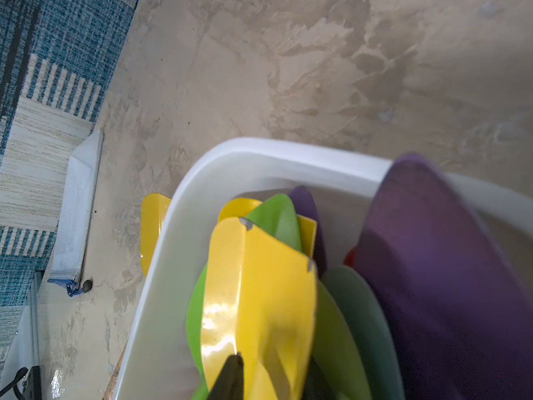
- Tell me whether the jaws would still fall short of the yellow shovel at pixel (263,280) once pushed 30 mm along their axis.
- No.
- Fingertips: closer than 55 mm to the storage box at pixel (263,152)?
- No.
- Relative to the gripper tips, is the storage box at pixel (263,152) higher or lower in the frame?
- Higher.
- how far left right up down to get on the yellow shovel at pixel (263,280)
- 2 mm left / 23 mm up.
